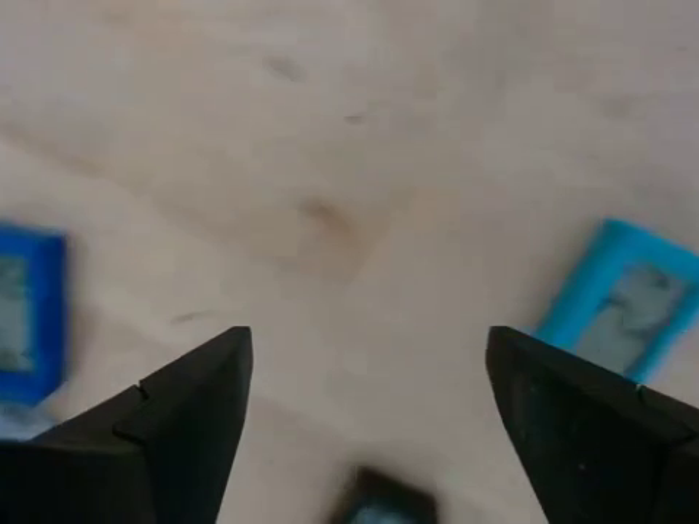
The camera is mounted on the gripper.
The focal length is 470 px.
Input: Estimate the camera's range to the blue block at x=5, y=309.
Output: 16.6 cm
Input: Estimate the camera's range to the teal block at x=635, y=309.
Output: 14.8 cm
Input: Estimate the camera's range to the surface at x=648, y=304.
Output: 14.7 cm
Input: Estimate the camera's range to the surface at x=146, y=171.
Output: 16.2 cm
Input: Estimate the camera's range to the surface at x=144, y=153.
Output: 16.0 cm
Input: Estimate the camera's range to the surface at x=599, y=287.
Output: 14.7 cm
